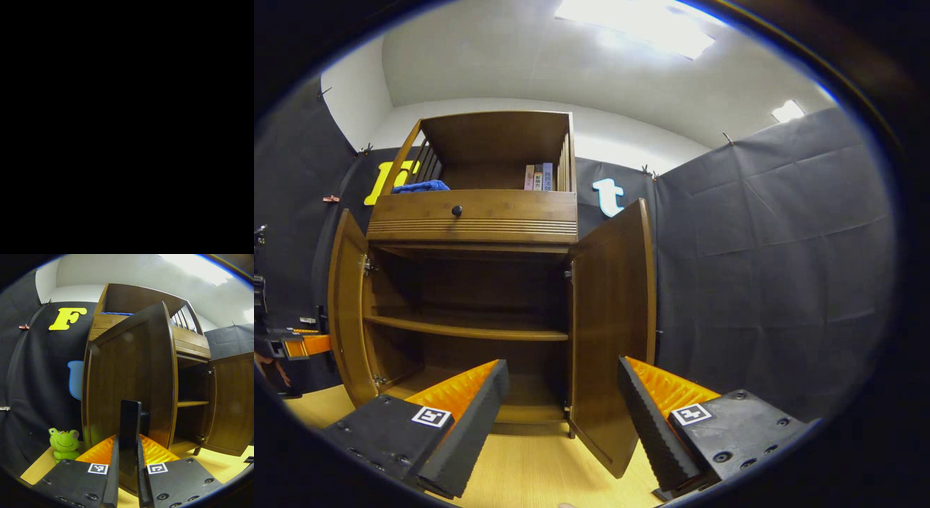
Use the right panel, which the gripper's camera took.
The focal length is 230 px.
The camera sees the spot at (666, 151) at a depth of 2.11 metres.
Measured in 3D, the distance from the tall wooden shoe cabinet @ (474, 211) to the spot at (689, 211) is 1.11 metres.
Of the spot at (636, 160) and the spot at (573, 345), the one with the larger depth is the spot at (636, 160).
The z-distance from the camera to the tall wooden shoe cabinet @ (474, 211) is 0.48 metres.
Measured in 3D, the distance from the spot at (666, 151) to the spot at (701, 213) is 1.42 metres.
